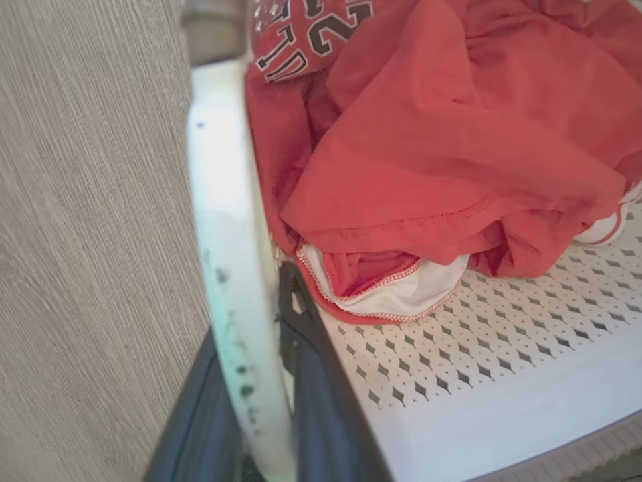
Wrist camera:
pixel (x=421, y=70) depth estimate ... 11.3 centimeters
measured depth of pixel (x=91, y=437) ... 33.6 centimeters
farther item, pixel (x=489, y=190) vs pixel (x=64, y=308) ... Pixel (x=64, y=308)
